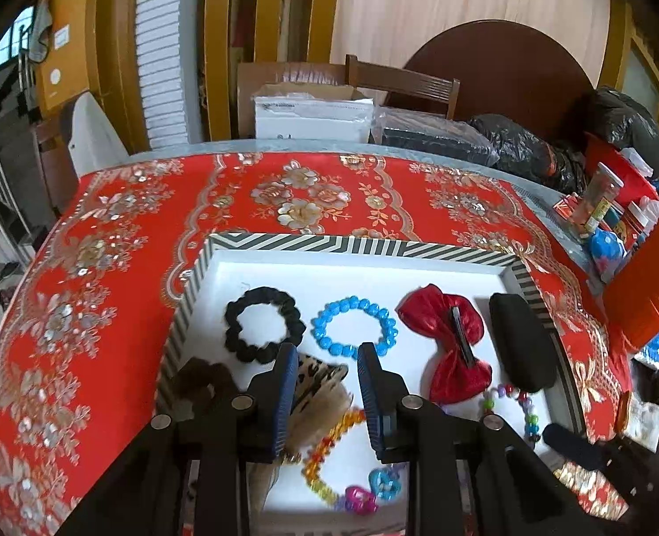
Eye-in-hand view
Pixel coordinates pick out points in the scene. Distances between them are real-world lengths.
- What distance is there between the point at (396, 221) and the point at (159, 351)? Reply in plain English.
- The Euclidean distance from the point at (396, 221) to the point at (159, 351) measures 294 millimeters.
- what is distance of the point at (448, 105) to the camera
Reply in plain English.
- The point at (448, 105) appears at a camera distance of 737 millimeters.
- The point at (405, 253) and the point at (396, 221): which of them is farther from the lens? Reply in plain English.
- Between the point at (396, 221) and the point at (405, 253), the one that lies farther from the camera is the point at (396, 221).
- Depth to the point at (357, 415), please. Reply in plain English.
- The estimated depth of the point at (357, 415) from the camera is 164 millimeters.
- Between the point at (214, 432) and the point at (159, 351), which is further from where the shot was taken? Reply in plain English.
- In this photo, of the point at (159, 351) and the point at (214, 432), the more distant one is the point at (159, 351).
